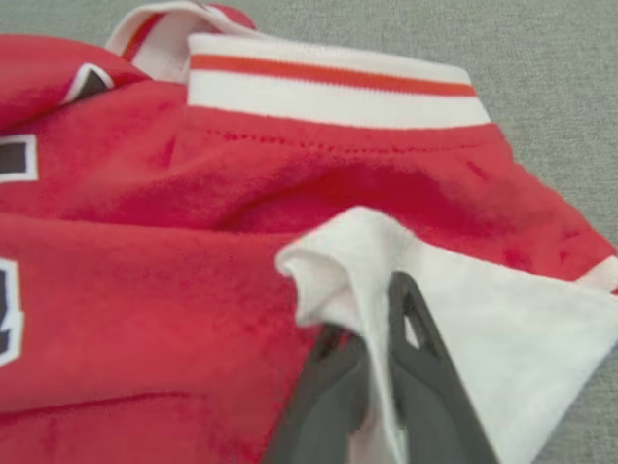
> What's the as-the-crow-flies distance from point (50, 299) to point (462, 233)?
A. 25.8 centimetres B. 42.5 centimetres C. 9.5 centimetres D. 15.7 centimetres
C
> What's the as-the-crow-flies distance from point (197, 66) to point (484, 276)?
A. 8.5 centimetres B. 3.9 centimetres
A
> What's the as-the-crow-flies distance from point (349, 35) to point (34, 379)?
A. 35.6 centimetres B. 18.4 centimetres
B
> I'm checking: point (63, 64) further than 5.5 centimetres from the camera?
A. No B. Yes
B
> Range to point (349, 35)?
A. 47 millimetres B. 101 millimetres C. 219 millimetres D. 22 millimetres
C
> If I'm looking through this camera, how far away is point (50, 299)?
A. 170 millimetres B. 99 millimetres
B
